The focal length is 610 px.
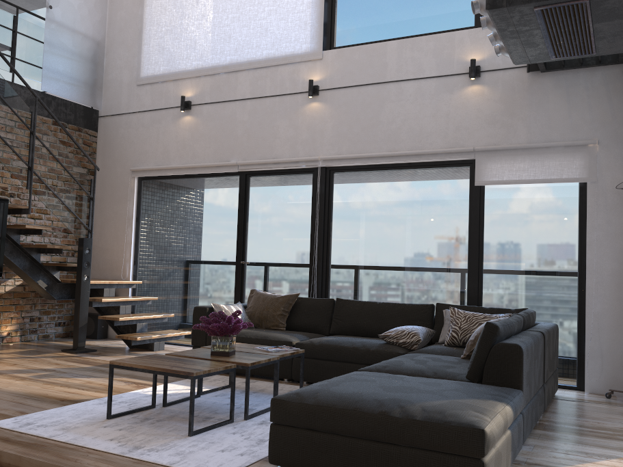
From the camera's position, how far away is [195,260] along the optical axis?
718 centimetres

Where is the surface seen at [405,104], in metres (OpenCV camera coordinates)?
(0.93, -1.29, 6.04)

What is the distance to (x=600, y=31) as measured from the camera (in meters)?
3.69

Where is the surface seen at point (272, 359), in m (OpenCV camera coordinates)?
(-0.26, 0.84, 4.02)

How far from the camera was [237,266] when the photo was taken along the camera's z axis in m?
6.88

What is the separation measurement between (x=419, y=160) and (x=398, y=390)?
3403mm

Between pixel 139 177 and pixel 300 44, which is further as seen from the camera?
pixel 139 177

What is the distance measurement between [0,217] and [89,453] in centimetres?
350

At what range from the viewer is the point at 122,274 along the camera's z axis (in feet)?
25.0

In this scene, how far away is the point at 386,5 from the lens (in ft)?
20.6

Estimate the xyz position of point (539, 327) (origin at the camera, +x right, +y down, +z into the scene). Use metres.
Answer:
(1.71, 0.70, 4.53)

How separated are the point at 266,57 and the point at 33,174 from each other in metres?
2.76

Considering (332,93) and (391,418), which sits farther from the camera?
(332,93)

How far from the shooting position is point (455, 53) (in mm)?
5848

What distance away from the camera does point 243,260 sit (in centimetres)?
687

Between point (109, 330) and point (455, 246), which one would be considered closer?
point (455, 246)

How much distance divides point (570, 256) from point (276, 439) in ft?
11.8

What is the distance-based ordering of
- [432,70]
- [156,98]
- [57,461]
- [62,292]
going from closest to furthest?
[57,461] → [432,70] → [62,292] → [156,98]

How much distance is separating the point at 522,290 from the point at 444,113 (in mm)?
1819

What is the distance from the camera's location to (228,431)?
345 cm

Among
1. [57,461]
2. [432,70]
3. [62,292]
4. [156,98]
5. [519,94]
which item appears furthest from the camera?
[156,98]

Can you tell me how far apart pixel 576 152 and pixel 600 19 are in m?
1.94

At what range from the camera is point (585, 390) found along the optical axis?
5119mm
